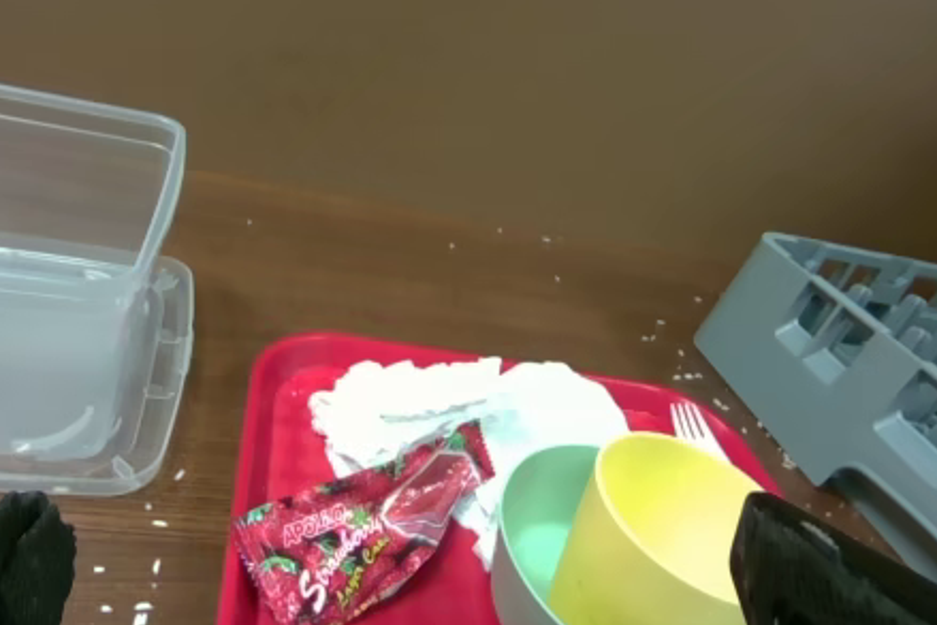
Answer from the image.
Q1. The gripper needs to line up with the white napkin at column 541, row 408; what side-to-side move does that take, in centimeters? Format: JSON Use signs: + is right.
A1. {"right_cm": 7.4}

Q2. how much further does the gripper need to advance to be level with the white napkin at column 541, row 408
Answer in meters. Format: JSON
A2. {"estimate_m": 0.234}

